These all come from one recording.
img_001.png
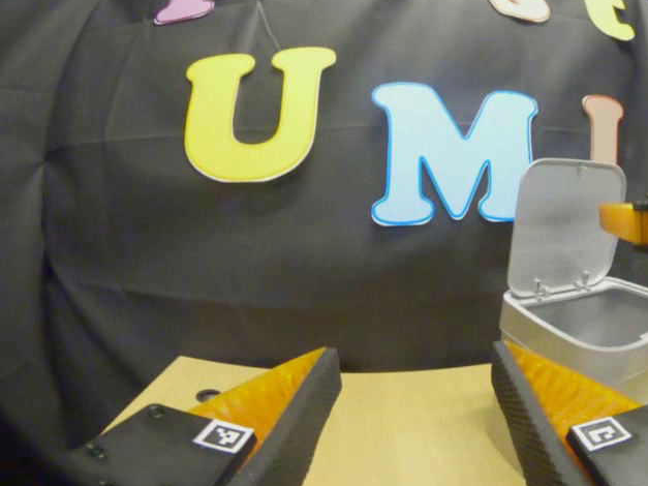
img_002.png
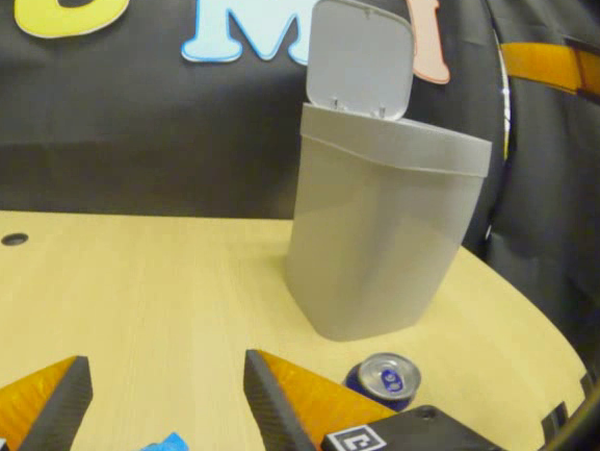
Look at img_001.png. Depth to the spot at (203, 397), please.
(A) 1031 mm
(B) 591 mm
B
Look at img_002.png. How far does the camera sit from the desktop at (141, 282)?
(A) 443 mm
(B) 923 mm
A
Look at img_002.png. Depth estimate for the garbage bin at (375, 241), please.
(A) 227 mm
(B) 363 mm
B
